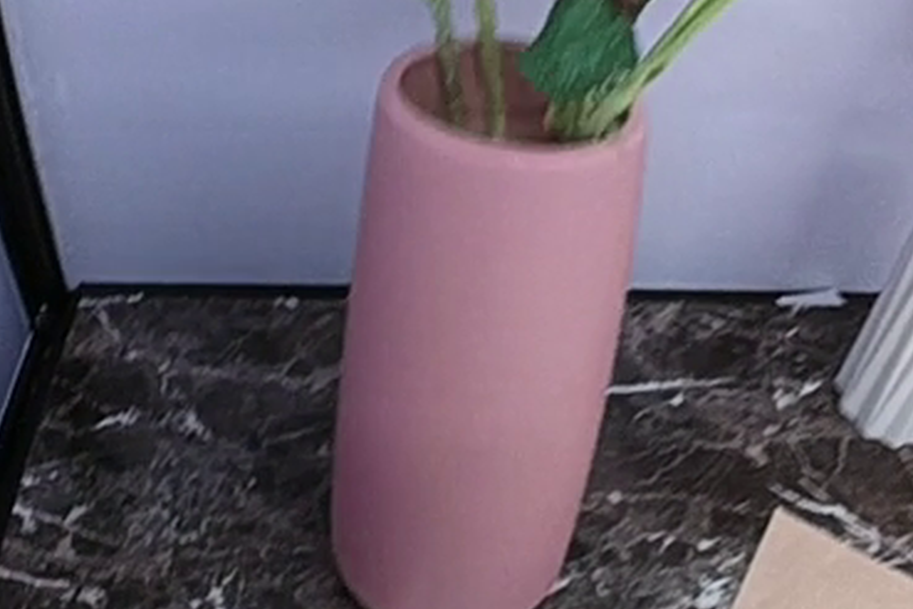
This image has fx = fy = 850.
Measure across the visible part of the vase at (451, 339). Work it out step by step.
Actual span ≈ 9.9 cm
Endpoints: (347, 325), (612, 362)
Span in pixels = √((612 − 347)² + (362 − 325)²) = 268 px
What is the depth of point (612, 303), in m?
0.287
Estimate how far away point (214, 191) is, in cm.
57.4
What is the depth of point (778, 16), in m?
0.486
